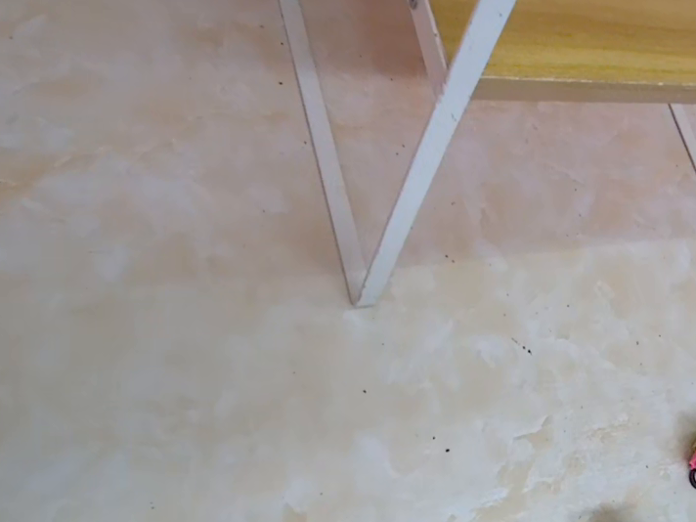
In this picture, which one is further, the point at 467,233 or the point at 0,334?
the point at 467,233

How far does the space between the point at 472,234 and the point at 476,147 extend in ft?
0.208

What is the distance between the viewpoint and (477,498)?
12.89 inches

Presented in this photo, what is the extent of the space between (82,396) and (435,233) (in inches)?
7.70

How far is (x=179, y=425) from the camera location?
325 millimetres

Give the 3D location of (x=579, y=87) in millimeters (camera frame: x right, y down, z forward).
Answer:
(88, -62, 250)

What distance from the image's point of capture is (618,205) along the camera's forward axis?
438mm

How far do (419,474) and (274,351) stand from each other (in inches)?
3.67

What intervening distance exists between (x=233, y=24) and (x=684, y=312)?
32.5cm

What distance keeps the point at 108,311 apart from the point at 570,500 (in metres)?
0.246

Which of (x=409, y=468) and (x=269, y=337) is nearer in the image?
(x=409, y=468)

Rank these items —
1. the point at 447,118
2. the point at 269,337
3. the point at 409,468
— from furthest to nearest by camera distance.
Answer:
the point at 269,337, the point at 409,468, the point at 447,118

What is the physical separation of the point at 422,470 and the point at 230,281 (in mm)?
133

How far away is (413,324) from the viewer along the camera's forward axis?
369mm

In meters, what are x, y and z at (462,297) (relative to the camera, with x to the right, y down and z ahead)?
(0.067, 0.020, 0.383)

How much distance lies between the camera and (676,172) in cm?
46.4

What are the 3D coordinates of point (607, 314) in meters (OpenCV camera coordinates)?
(0.164, 0.030, 0.395)

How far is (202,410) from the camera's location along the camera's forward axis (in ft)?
1.084

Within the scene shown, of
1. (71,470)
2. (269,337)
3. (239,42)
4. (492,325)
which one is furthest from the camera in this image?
(239,42)

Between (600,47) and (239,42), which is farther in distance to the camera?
(239,42)

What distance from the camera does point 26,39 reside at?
40.9 centimetres

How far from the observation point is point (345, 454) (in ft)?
1.081

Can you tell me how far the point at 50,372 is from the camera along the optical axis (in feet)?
1.079
